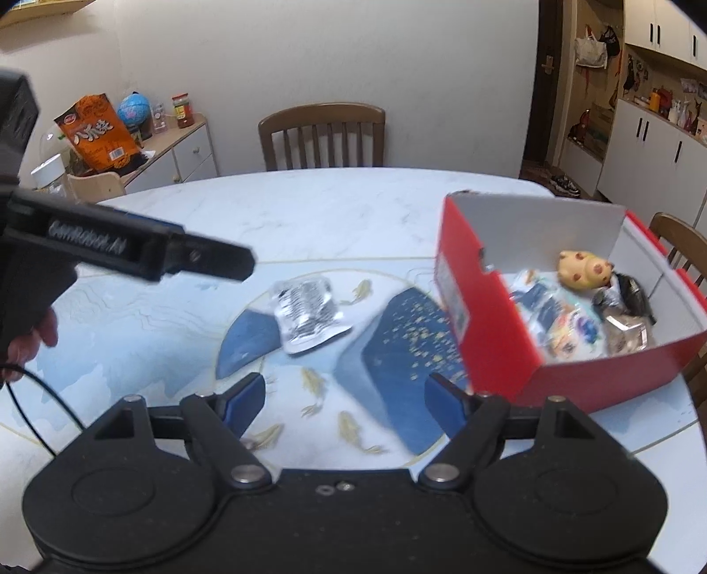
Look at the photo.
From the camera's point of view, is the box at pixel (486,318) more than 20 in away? no
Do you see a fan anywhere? no
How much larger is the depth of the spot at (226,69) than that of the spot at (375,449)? about 26.9 in
